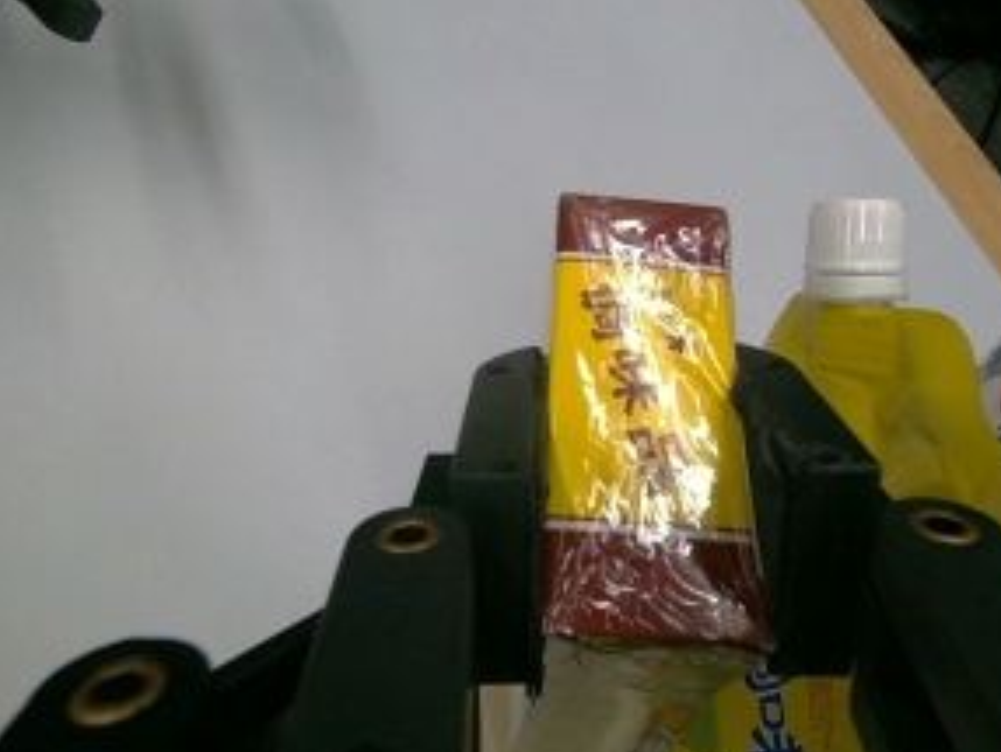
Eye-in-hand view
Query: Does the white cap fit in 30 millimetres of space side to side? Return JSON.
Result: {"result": true}
